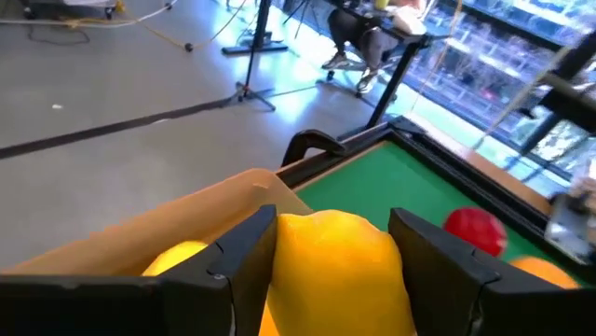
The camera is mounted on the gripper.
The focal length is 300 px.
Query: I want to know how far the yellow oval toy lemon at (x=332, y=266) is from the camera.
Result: roughly 0.080 metres
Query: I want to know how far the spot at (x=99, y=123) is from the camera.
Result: roughly 1.492 metres
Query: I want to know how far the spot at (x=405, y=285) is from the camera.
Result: roughly 0.093 metres
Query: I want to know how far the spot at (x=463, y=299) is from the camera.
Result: roughly 0.066 metres
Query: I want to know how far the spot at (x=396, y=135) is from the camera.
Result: roughly 0.529 metres
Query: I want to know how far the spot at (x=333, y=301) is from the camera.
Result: roughly 0.079 metres
